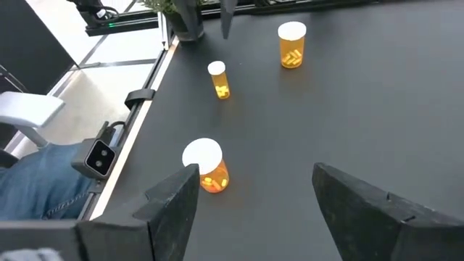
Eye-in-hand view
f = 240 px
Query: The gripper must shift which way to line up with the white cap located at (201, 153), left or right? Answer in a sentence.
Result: Relative to my fingers, the white cap located at (201, 153) is on my left.
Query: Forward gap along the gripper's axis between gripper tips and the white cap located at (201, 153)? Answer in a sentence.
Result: The gripper's remaining advance to be level with the white cap located at (201, 153) is 5.8 inches.
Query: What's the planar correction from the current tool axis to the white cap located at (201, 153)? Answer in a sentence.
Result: In the gripper's frame, pointing the fingers straight at the white cap located at (201, 153) calls for a shift of 1.8 inches left and 2.4 inches down.
